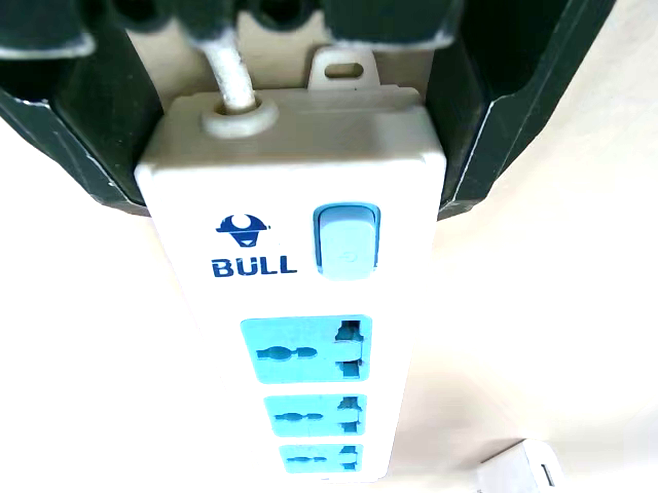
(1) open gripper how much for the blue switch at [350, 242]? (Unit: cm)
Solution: 1.0
